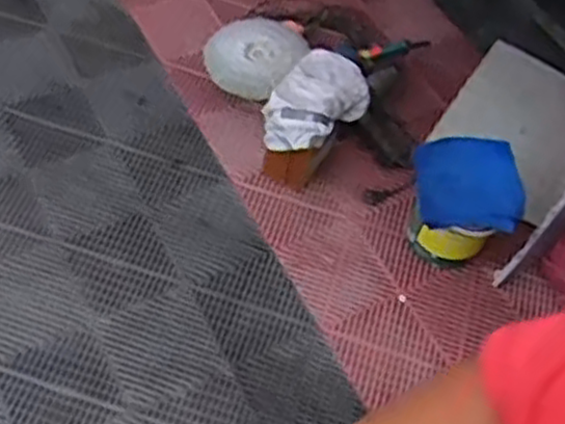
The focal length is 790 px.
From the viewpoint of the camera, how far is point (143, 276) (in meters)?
1.603

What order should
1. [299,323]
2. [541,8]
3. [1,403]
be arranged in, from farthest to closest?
[541,8] → [299,323] → [1,403]

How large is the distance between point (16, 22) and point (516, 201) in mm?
1357

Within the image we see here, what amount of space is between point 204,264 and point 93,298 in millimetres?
232

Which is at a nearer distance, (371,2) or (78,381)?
(78,381)

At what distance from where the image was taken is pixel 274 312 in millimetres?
1601

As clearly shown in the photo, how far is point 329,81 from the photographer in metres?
1.663

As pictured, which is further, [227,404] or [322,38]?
[322,38]

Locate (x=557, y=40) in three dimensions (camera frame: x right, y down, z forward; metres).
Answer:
(0.798, -0.500, 2.305)

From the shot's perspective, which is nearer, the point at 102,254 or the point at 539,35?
the point at 102,254

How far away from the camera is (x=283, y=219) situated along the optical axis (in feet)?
5.774

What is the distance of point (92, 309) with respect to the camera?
1.558m

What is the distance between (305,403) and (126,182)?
640 mm

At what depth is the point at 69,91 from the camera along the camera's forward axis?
1.931 metres

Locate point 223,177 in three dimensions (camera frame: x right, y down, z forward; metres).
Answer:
(-0.135, -0.080, 1.810)

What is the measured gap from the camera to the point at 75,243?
5.376 feet

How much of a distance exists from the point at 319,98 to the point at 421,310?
1.596ft

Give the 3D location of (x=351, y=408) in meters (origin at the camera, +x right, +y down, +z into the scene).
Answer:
(0.132, 0.376, 1.515)

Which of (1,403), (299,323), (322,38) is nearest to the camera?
(1,403)

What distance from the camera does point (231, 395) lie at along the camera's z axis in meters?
1.483

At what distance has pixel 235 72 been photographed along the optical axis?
6.002 feet

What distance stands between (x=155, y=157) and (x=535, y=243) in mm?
855

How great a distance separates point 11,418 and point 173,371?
0.300 metres
